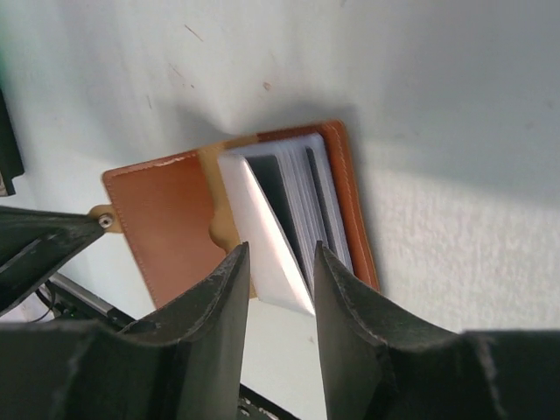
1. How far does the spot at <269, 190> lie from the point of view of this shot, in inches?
7.1 in from the camera.
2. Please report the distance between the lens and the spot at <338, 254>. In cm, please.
It's roughly 18.9 cm from the lens.
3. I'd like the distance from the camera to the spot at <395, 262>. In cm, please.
18.8 cm or so.
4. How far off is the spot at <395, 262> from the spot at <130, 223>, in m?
Approximately 0.155 m.
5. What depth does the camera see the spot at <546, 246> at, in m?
Estimated at 0.144 m.
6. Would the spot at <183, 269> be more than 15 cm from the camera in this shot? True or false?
true
